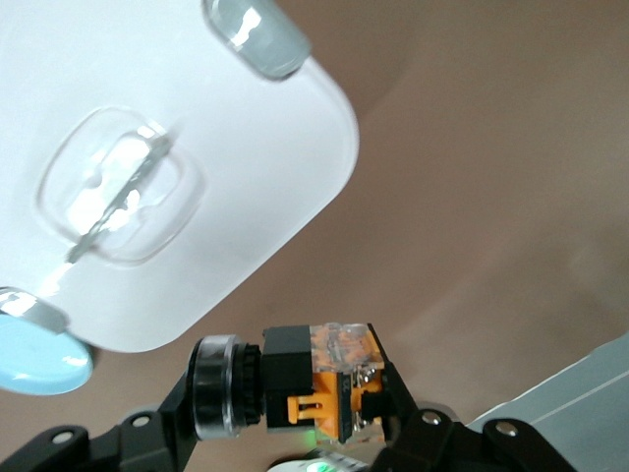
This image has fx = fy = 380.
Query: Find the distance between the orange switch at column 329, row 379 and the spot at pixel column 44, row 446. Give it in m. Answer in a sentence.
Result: Going straight from the orange switch at column 329, row 379 to the spot at pixel column 44, row 446 covers 0.080 m.
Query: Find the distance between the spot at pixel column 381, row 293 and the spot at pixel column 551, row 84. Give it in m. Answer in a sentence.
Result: Going straight from the spot at pixel column 381, row 293 to the spot at pixel column 551, row 84 covers 0.332 m.
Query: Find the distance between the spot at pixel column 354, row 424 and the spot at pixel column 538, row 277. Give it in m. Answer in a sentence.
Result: Going straight from the spot at pixel column 354, row 424 to the spot at pixel column 538, row 277 covers 0.541 m.
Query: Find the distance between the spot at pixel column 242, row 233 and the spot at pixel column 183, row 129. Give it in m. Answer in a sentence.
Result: Going straight from the spot at pixel column 242, row 233 to the spot at pixel column 183, row 129 covers 0.090 m.
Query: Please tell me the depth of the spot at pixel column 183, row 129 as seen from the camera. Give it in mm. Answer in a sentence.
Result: The spot at pixel column 183, row 129 appears at a camera distance of 256 mm.
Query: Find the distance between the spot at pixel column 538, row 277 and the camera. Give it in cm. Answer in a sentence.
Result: The spot at pixel column 538, row 277 is at a depth of 56.4 cm.
